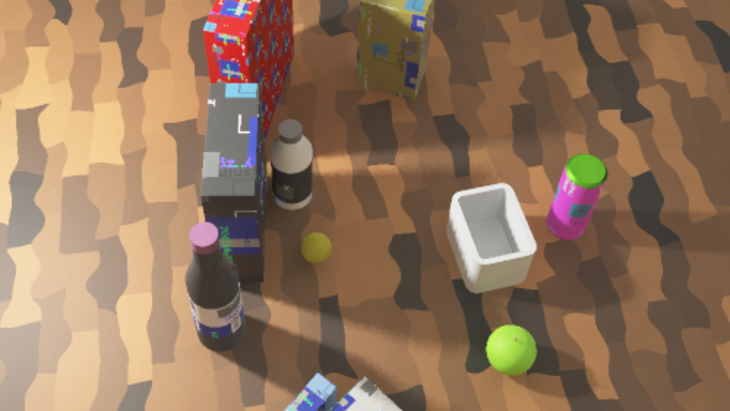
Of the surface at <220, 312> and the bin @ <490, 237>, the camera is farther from the bin @ <490, 237>.
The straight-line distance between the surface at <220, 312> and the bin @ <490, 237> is 0.39 metres.
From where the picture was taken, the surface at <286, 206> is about 1.30 metres away.
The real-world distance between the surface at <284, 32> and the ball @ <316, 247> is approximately 0.33 metres.
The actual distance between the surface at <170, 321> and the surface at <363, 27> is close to 0.47 metres.
